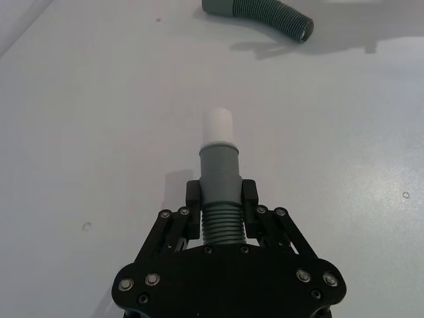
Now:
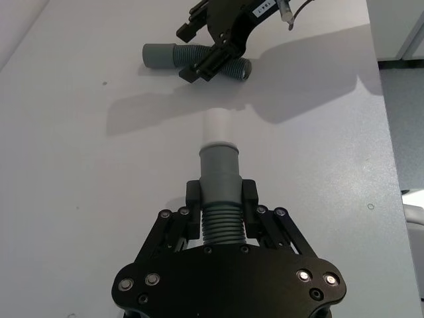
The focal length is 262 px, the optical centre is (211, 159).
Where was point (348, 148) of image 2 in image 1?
[397, 132]
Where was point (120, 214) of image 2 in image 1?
[151, 145]
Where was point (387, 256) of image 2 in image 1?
[411, 246]
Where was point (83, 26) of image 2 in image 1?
out of view
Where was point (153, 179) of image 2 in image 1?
[189, 120]
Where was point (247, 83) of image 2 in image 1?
[305, 46]
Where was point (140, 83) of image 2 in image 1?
[194, 27]
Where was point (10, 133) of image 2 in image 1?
[65, 49]
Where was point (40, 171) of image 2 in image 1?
[85, 90]
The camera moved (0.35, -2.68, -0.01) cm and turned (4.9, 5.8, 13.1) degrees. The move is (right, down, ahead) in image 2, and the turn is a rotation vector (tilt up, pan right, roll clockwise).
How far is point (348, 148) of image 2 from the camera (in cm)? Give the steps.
Match in image 1: (397, 132)
Lens distortion: small
With the camera's turn undone = (397, 132) rotated by (-4.9, -5.8, -13.1) degrees = (351, 120)
Disparity in y = 120 - 148 = -28 px
Pixels from centre = 120 - 159 = -39 px
Depth = (focal length × move down - pixels from centre × move ahead) / disparity = (262 × (-2.68) - (-39) × (-0.01)) / (-28) = (-702.16 - 0.39) / (-28) = -702.55 / (-28) = 25.1 cm
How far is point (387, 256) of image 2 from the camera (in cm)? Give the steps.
Match in image 1: (411, 246)
Lens distortion: small
With the camera's turn undone = (411, 246) rotated by (-4.9, -5.8, -13.1) degrees = (392, 221)
Disparity in y = 221 - 256 = -35 px
Pixels from centre = 221 - 159 = 62 px
Depth = (focal length × move down - pixels from centre × move ahead) / disparity = (262 × (-2.68) - 62 × (-0.01)) / (-35) = (-702.16 - (-0.62)) / (-35) = -701.54 / (-35) = 20.0 cm
